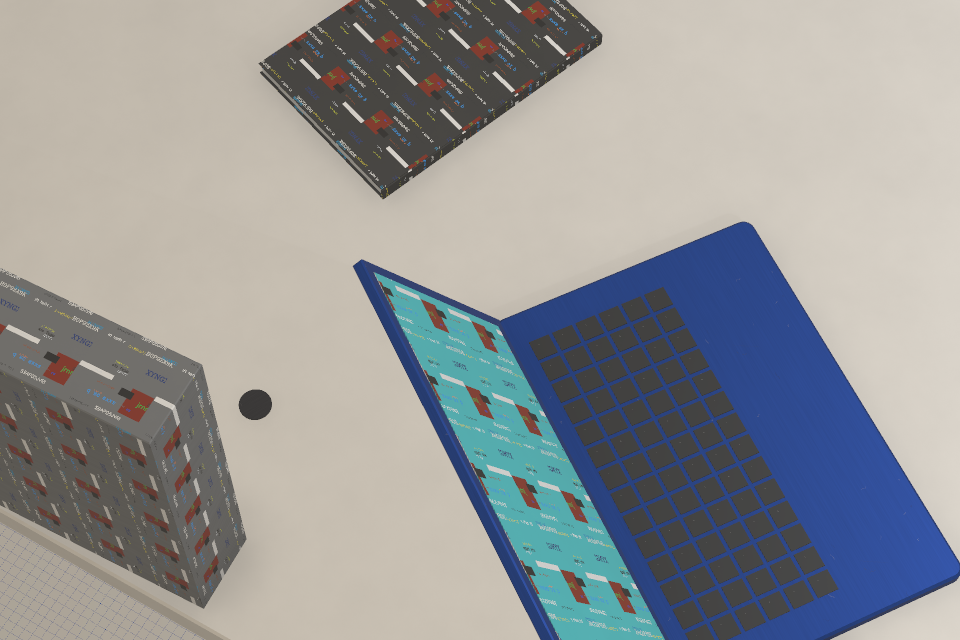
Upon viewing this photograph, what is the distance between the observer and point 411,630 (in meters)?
1.425

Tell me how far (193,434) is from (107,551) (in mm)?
214

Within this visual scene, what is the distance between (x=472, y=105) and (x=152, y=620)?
73.2cm

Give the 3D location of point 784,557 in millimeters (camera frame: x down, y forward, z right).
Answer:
(165, 1438, 212)

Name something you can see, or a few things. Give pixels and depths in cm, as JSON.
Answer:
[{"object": "laptop", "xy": [669, 452], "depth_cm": 147.5}]

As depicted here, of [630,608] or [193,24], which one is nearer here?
[630,608]

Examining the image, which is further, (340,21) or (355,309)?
(340,21)

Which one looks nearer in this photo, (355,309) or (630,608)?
(630,608)

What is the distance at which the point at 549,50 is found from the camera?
163.9 centimetres

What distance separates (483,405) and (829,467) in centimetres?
26.6

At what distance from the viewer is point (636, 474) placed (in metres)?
1.467

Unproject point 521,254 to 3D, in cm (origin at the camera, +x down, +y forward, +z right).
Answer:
(-5.0, 156.6, 3.1)

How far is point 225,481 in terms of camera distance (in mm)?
1354

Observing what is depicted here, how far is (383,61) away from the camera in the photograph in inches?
64.32

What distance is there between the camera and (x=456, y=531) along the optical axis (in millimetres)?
1460

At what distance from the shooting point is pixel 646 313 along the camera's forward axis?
1.528 meters

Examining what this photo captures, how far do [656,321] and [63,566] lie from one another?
2.746 feet

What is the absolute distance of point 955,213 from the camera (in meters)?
1.585
